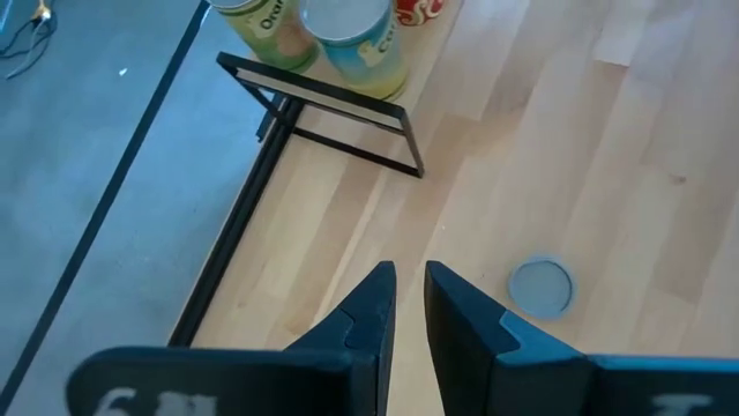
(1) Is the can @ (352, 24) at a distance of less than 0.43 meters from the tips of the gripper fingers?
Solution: yep
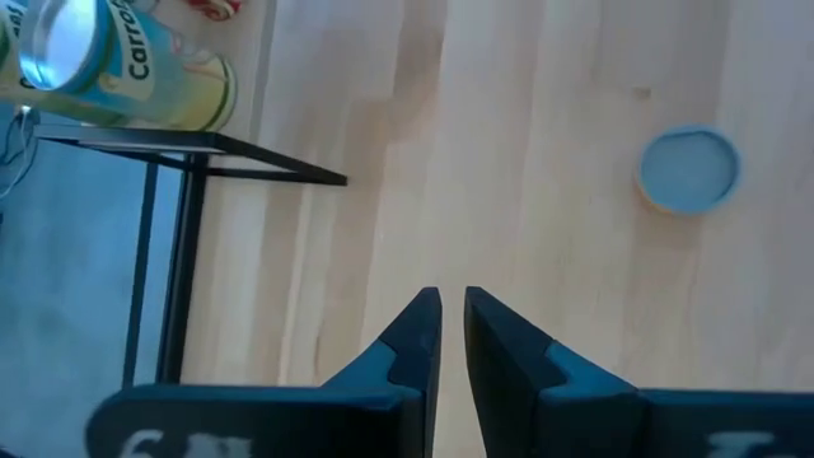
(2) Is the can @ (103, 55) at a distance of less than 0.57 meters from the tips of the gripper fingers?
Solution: yep
